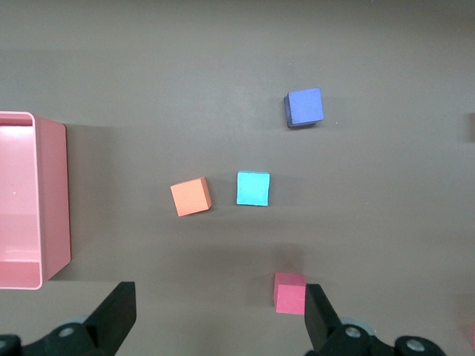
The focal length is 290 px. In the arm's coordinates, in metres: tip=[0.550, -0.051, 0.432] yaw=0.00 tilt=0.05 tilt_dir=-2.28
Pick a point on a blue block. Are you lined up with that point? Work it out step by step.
Blue block: pixel (253, 183)
Going straight down, the gripper lands at: (240, 189)
Gap right in the image ≈ 0.024 m
Gap up in the image ≈ 0.011 m
Image right, in the arm's axes = (cos(yaw), sin(yaw)) = (cos(0.00), sin(0.00)) = (1.000, 0.000)
Image up, in the arm's axes = (-sin(yaw), cos(yaw)) = (0.000, 1.000)
Move = gap right × image right + gap up × image up = 0.024 × (1.000, 0.000) + 0.011 × (0.000, 1.000) = (0.024, 0.011) m
Target = tip + move = (0.550, -0.051) + (0.024, 0.011) = (0.574, -0.040) m
Distance to move = √(0.024² + 0.011²) = 0.026 m
Lined up (within 0.02 m)? 0.026 ≥ 0.02, so no
